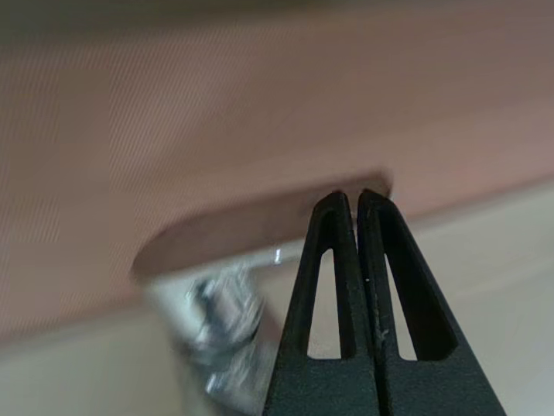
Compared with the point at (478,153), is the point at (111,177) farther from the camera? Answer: no
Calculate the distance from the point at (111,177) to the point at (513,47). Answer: About 0.236 metres.
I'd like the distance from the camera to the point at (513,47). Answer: Around 0.291 metres.
